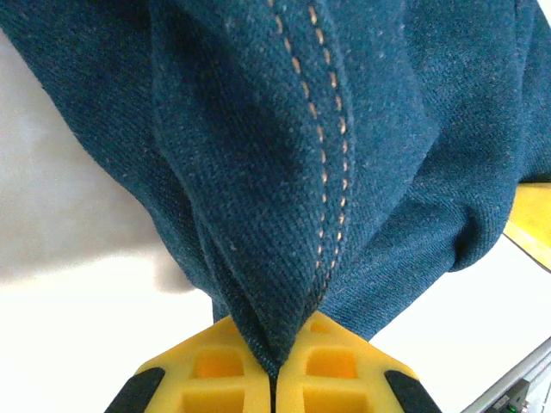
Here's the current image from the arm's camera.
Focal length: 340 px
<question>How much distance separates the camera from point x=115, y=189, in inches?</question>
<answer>around 4.3 inches</answer>
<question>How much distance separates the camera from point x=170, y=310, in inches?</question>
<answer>around 5.1 inches</answer>
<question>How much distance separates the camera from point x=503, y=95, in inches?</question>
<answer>around 5.6 inches</answer>
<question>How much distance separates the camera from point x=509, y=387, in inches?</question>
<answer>around 17.6 inches</answer>
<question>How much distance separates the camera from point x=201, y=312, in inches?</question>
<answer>around 5.4 inches</answer>
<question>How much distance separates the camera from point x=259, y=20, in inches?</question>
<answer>around 2.1 inches</answer>
